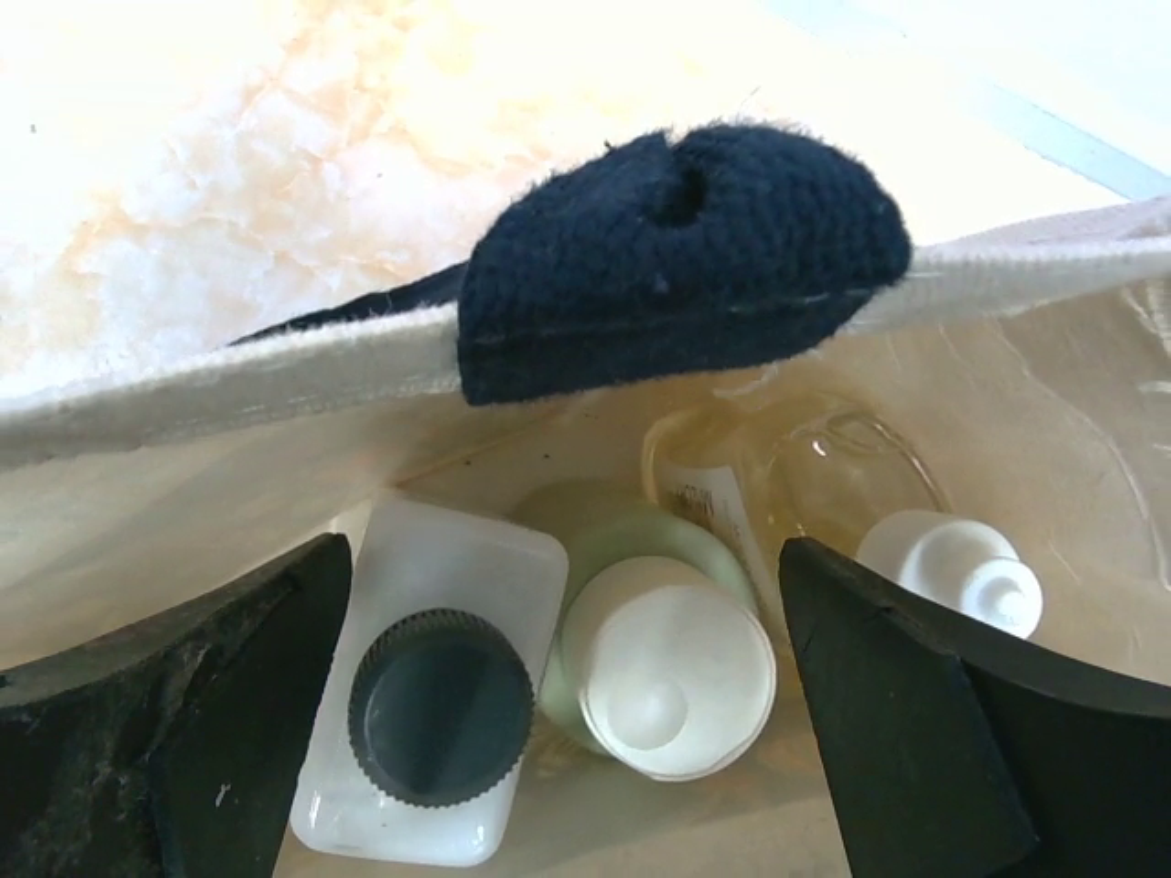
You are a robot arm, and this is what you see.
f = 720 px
Operator: how far is the dark cap at (438, 705) from the cream cap at (670, 668) in real life
Reply in plain English.
Robot: It comes to 2 inches.
Operator: Estimate the distance between the camera and the cream cap at (670, 668). Reply in plain English.
Robot: The depth is 7 inches.
